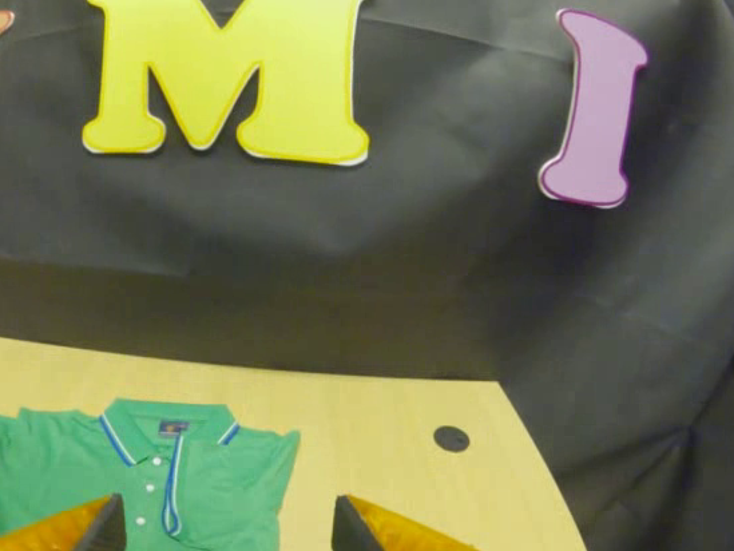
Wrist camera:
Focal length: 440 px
[request] Which object lies further away from the lens, the spot at (492, 432) or the spot at (230, 98)?
A. the spot at (230, 98) B. the spot at (492, 432)
[reply] B
[request] camera to the spot at (268, 74) distance pls
A. 0.119 m B. 0.433 m C. 0.228 m D. 0.063 m
[reply] B
[request] please estimate depth for the spot at (131, 173)
A. 0.206 m B. 0.305 m C. 0.451 m
[reply] C
[request] how far is the spot at (492, 432) from the spot at (230, 98) in real life
A. 0.624 m B. 0.310 m
[reply] A
[request] Between the spot at (552, 484) and the spot at (12, 543), which is at greater depth?
A. the spot at (12, 543) B. the spot at (552, 484)
[reply] B
[request] i need the depth for the spot at (99, 202)
A. 0.807 m B. 0.455 m C. 0.256 m
[reply] B
